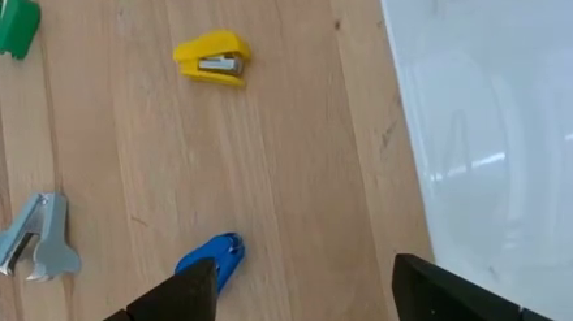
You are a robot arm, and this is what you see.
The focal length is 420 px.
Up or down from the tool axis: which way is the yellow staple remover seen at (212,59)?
up
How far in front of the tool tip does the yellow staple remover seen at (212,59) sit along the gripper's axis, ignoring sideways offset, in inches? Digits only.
5
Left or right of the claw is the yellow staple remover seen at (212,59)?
left
